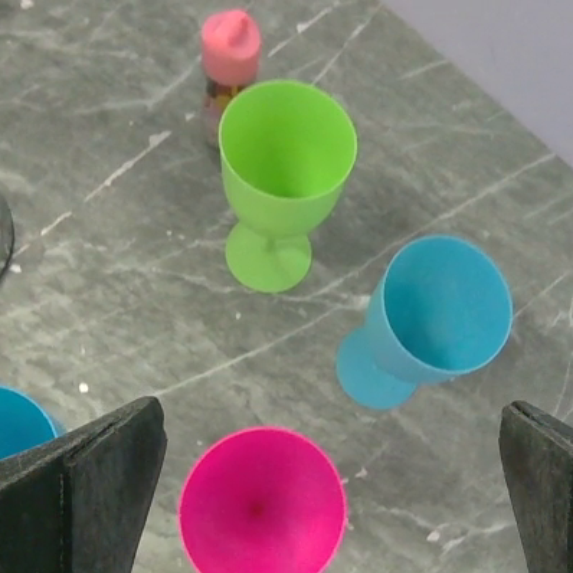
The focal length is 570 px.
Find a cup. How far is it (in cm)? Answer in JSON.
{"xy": [439, 305], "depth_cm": 39.4}
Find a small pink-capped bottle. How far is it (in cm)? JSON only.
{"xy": [232, 42], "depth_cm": 39.2}
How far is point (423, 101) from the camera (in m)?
0.571
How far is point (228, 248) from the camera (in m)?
0.484
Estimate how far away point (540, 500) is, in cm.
12.0
